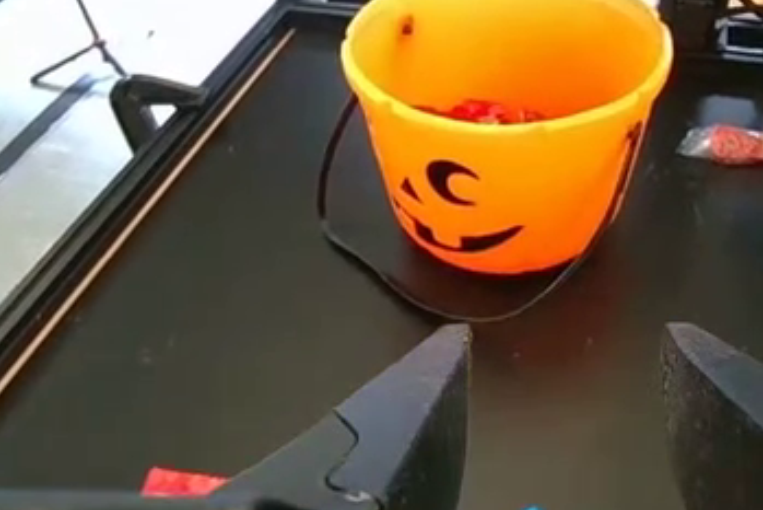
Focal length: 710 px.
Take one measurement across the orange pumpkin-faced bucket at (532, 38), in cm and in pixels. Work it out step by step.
Actual size ≈ 14.2 cm
Edges: (366, 120), (646, 120)
Size in the image = 646 - 366 = 280 px
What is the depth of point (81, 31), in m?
2.322
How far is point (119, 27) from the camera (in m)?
2.328
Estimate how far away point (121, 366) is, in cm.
40.5
